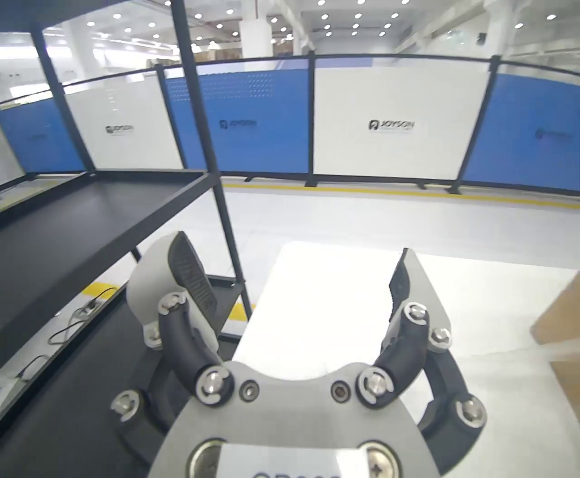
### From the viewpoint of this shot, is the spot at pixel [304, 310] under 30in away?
yes

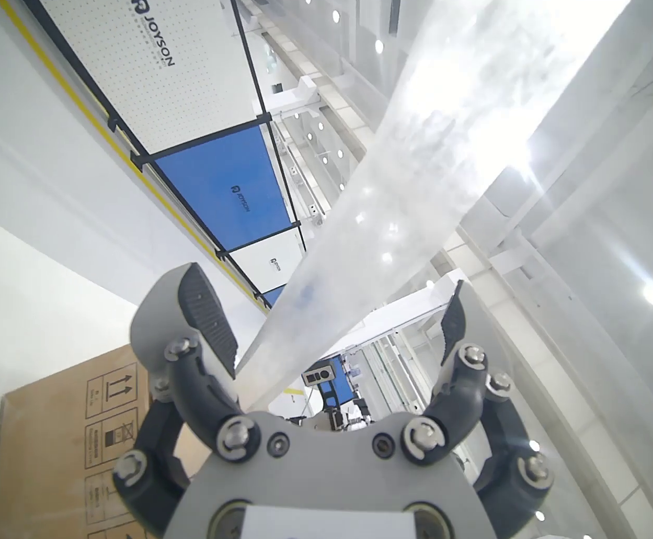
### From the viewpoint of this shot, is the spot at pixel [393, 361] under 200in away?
no

